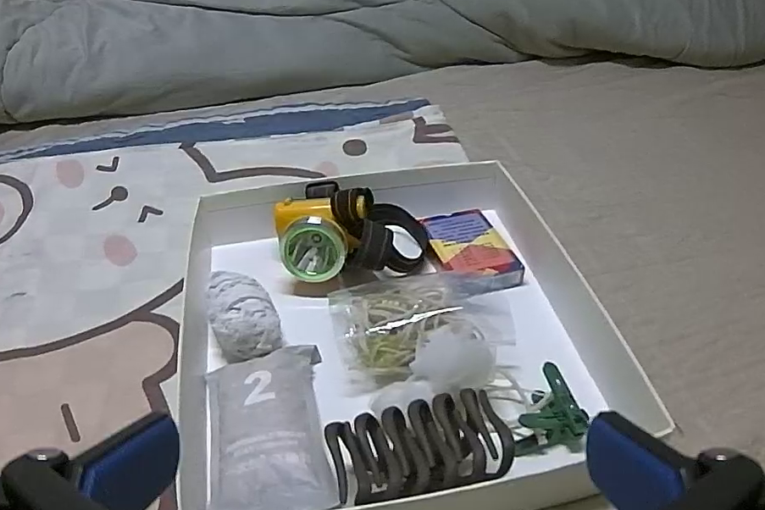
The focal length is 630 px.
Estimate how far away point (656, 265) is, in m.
0.538
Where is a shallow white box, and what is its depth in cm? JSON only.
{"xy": [612, 344], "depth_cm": 38.5}
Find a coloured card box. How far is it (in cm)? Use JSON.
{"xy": [473, 251], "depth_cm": 50.1}
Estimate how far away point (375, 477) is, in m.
0.315
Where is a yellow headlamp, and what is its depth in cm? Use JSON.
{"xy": [312, 234], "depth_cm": 46.4}
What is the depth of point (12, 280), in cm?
49.0
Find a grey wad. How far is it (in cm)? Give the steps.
Position in the image: (244, 314)
Opposite edges: (208, 322), (273, 304)
Size in the image = sqrt((273 - 208)^2 + (322 - 304)^2) = 67 px
Actual size: about 4.7 cm
Distance from the camera = focal length * actual size / size in the image = 630 * 4.7 / 67 = 44.2 cm
